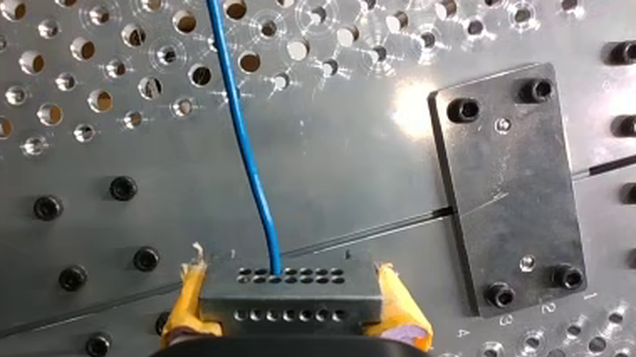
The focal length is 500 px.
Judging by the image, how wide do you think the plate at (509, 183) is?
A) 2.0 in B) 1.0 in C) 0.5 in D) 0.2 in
A) 2.0 in
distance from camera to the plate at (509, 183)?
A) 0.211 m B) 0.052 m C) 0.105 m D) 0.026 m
A) 0.211 m
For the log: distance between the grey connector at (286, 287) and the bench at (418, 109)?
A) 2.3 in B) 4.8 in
B) 4.8 in
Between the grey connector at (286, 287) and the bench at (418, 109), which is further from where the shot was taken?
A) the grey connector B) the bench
B) the bench
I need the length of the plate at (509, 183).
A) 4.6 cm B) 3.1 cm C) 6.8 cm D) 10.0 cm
D) 10.0 cm
